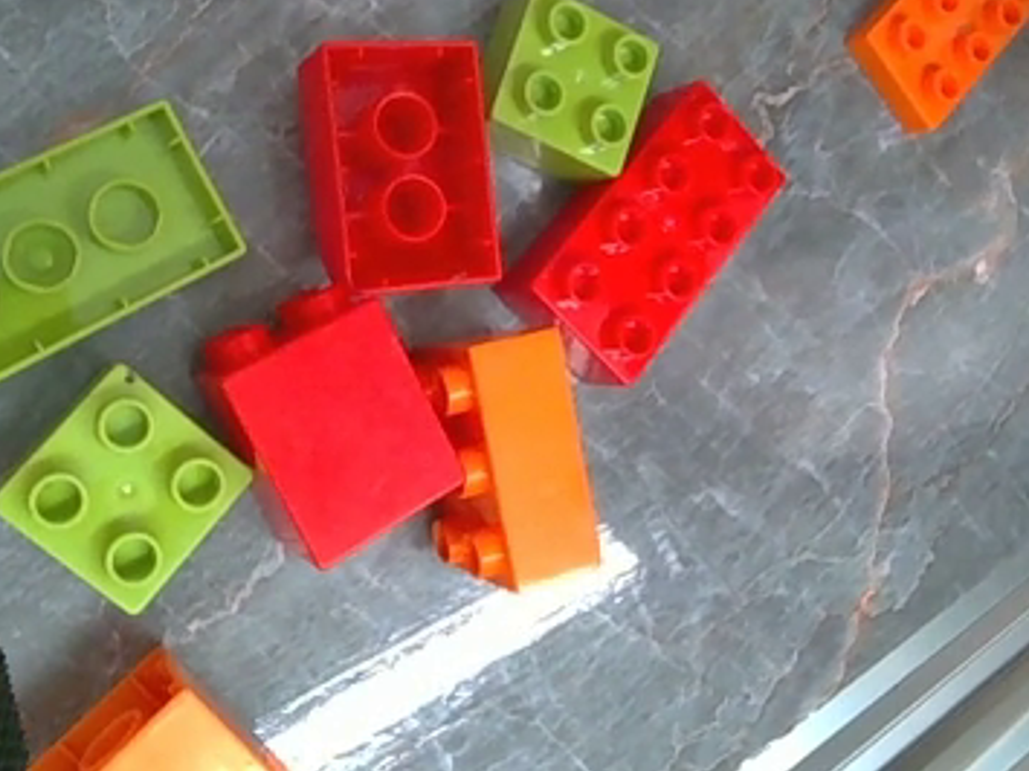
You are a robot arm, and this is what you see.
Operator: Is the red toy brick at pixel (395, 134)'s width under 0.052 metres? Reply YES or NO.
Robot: YES
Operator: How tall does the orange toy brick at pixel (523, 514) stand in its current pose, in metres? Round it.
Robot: 0.03 metres
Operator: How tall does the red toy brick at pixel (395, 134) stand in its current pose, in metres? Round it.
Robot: 0.02 metres
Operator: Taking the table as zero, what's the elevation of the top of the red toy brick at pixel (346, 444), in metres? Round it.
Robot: 0.03 metres
